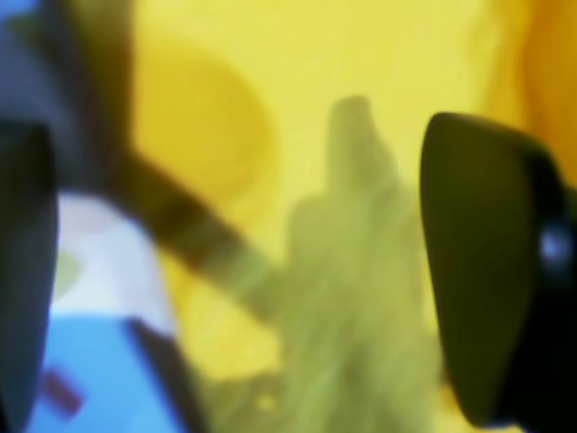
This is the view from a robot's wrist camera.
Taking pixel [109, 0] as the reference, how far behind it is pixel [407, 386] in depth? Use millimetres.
approximately 45 mm
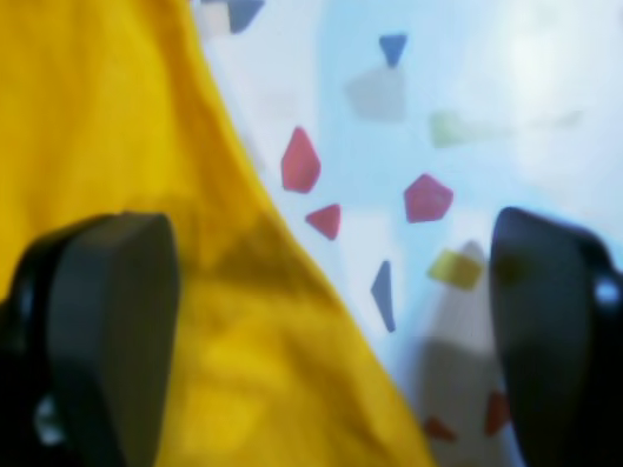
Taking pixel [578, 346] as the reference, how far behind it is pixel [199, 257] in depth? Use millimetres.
approximately 53 mm
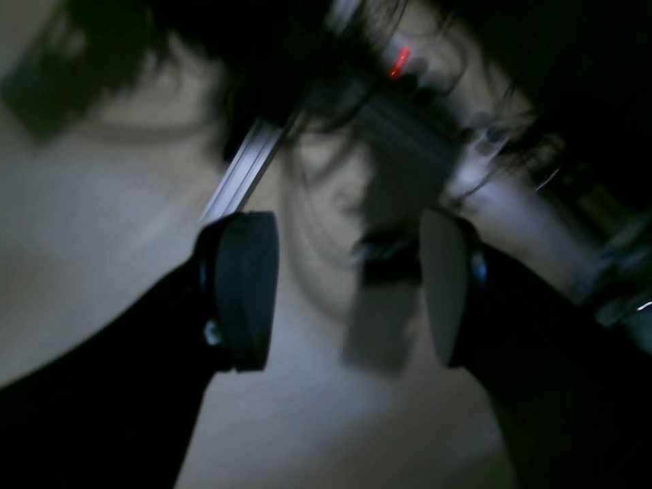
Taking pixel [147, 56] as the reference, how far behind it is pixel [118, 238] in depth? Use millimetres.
approximately 131 mm
